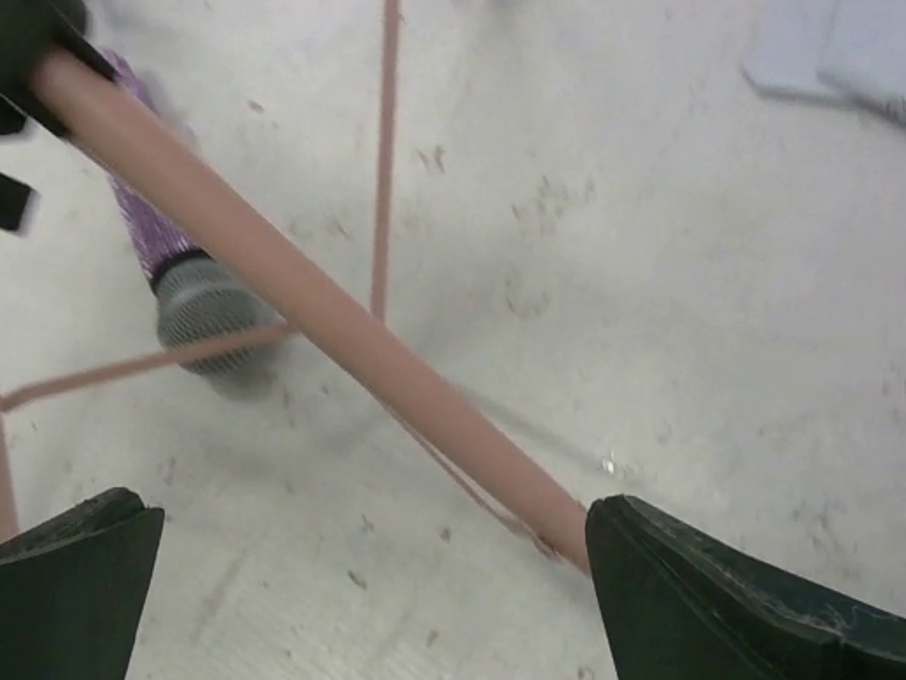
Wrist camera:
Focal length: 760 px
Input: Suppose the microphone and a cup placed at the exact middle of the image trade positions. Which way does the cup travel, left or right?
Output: left
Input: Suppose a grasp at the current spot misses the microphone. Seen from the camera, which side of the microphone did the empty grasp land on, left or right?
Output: right
